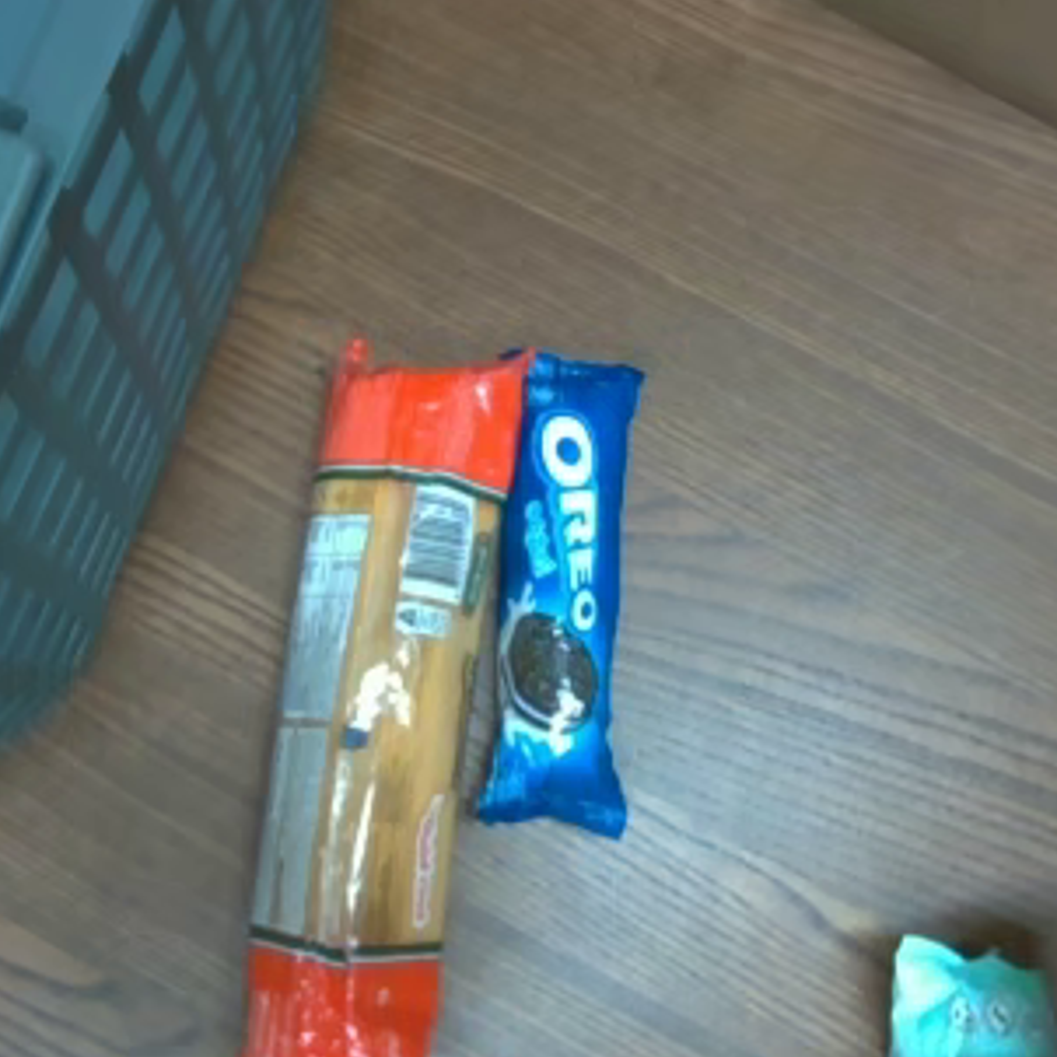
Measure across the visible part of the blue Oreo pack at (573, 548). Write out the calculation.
Actual size: about 18.3 cm
Edges: (552, 816), (589, 366)
Apparent size = sqrt((589 - 552)^2 + (816 - 366)^2) = 452 px
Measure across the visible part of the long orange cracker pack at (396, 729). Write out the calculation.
Actual size: about 6.9 cm
Edges: (280, 717), (461, 736)
Apparent size = sqrt((461 - 280)^2 + (736 - 717)^2) = 182 px
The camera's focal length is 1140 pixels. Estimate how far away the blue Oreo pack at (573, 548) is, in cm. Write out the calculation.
Distance = focal length * actual size / apparent size = 1140 * 18.3 / 452 = 46.2 cm
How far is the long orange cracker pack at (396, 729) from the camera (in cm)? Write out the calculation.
Distance = focal length * actual size / apparent size = 1140 * 6.9 / 182 = 43.2 cm
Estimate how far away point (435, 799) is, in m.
0.435
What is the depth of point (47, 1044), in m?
0.443
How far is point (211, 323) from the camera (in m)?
0.436
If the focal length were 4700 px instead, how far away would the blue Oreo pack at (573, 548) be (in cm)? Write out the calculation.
Distance = focal length * actual size / apparent size = 4700 * 18.3 / 452 = 190.3 cm
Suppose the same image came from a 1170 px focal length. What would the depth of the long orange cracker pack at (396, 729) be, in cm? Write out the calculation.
Distance = focal length * actual size / apparent size = 1170 * 6.9 / 182 = 44.4 cm
